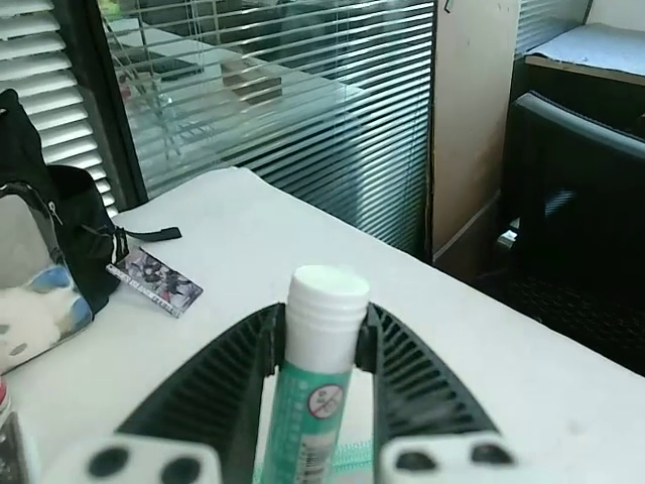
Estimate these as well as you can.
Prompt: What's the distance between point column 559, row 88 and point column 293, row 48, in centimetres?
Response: They're about 93.5 cm apart.

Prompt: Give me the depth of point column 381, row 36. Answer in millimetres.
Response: Maybe 983 mm.

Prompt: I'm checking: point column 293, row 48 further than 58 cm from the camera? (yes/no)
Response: yes

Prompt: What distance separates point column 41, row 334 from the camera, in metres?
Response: 0.442 m or so.

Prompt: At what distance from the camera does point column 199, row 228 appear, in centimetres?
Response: 64.4 cm or so.

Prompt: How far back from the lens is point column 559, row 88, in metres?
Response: 1.374 m.

